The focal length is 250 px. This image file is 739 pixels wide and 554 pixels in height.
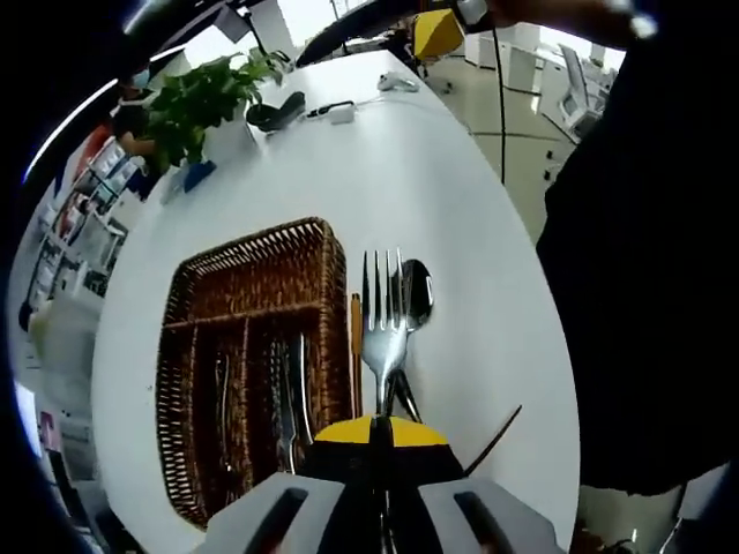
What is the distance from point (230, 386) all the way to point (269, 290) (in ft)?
0.400

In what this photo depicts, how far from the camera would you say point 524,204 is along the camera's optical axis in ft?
3.736

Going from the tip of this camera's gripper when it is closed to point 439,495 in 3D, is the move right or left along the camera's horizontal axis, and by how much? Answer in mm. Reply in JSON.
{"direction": "right", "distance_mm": 18}

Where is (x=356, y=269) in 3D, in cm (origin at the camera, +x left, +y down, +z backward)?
(3.0, -3.2, -26.2)

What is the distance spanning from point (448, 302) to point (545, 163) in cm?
177.7

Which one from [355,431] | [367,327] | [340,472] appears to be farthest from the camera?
[367,327]

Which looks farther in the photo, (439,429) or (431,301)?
(431,301)

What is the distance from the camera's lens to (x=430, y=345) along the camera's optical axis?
8.61 inches

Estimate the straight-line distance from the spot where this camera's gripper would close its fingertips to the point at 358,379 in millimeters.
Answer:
95

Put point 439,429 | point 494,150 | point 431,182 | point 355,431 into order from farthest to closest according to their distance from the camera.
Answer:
point 494,150, point 431,182, point 439,429, point 355,431

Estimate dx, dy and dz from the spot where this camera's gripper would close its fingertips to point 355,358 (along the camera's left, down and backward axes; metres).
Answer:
(0.024, 0.004, -0.096)

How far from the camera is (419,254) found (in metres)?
0.258

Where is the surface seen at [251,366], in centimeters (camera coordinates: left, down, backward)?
(12.3, 6.3, -19.7)

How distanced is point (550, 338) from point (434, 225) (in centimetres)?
17.8

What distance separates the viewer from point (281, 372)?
0.220 metres

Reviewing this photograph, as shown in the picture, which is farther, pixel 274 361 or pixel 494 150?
pixel 494 150

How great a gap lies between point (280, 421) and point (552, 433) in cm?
26.3

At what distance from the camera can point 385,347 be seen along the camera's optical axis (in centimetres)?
13.3

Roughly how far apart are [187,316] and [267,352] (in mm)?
173

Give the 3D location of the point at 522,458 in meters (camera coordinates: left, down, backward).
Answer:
(-0.127, 0.146, -0.161)

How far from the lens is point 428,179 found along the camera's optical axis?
30.3 cm

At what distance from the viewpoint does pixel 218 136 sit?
1.281 feet

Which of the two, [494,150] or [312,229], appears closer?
[312,229]

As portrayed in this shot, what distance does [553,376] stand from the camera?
7.25 inches

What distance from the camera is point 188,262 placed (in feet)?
0.851

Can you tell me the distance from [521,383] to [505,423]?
0.128 feet

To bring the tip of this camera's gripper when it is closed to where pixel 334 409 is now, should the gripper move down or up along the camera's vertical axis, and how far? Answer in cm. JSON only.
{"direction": "down", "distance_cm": 3.3}
